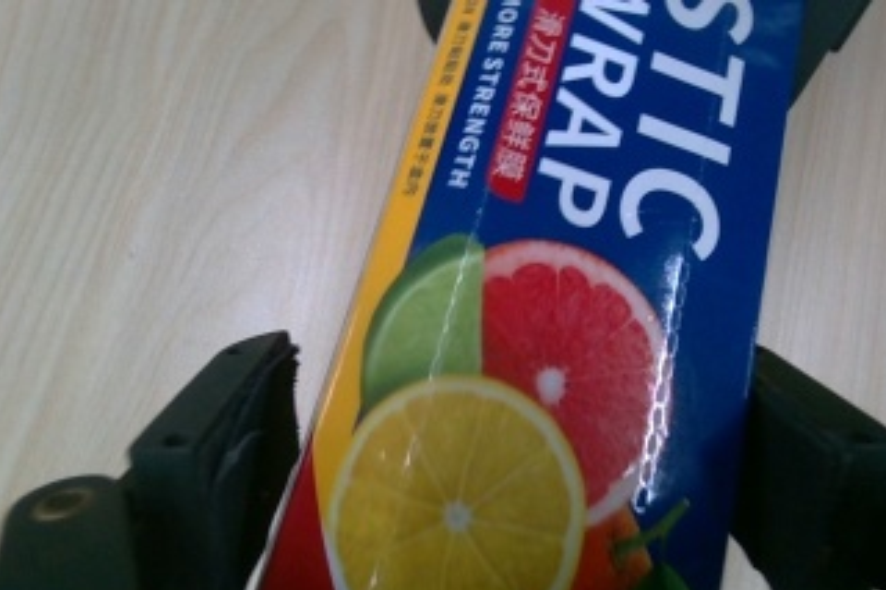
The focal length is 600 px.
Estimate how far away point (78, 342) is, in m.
0.19
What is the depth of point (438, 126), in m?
0.09
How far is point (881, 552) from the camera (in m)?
0.07
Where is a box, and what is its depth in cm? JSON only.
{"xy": [505, 524], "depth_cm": 7.5}
